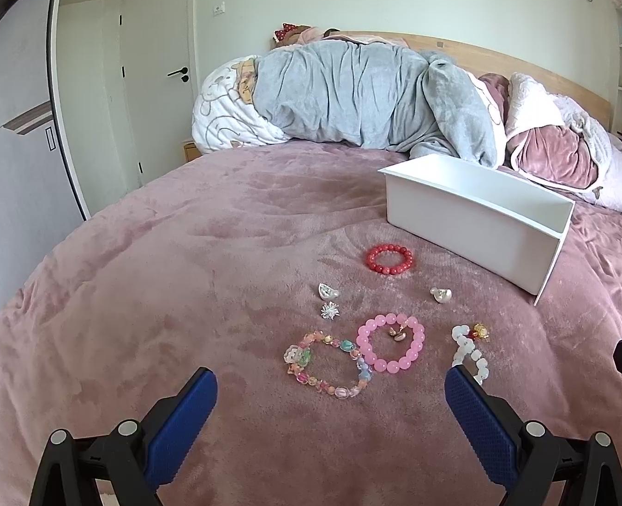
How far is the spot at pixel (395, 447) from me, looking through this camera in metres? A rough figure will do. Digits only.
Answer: 0.18
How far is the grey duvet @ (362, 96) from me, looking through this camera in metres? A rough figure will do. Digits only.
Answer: 0.82
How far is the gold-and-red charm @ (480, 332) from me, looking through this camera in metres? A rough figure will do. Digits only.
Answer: 0.25
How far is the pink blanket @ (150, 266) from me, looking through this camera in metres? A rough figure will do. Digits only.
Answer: 0.39
